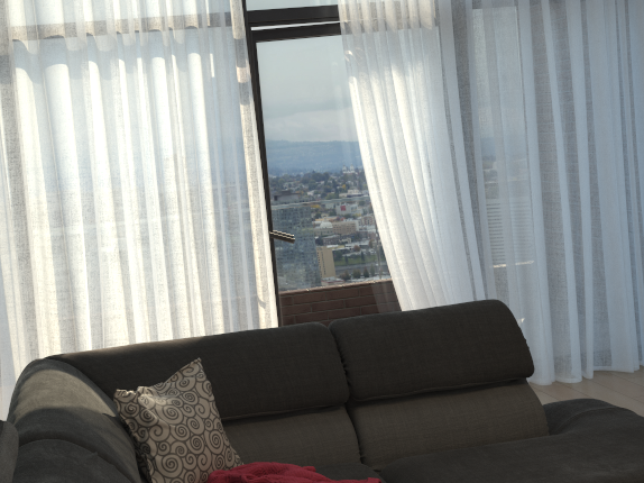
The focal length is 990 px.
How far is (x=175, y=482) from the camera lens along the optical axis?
282 centimetres

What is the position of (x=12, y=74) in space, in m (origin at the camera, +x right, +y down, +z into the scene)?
(-1.43, -0.77, 4.50)

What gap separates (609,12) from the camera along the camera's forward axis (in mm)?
5212

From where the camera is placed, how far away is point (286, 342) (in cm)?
332

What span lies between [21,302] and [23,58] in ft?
3.76

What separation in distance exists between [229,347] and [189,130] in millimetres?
1694

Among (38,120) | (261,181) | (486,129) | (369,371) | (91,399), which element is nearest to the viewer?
(91,399)

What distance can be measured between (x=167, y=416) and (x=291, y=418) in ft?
1.62

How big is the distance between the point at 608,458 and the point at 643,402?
208 centimetres

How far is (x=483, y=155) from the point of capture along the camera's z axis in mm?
5204

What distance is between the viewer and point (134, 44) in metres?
4.63

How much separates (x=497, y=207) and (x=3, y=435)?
3923 millimetres

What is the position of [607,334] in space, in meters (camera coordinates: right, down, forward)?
(1.51, 0.49, 5.43)

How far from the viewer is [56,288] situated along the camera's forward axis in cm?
459

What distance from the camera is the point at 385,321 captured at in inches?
135

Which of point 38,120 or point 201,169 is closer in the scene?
point 38,120

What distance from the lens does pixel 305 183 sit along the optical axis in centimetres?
534

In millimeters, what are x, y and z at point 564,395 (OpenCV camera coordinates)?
(1205, 766, 5084)

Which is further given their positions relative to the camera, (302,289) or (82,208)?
(302,289)

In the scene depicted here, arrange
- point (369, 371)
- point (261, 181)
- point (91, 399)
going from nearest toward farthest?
1. point (91, 399)
2. point (369, 371)
3. point (261, 181)

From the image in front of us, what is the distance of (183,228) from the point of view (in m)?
4.73

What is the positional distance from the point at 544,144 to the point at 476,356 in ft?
6.99

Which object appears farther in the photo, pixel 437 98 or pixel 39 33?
pixel 437 98
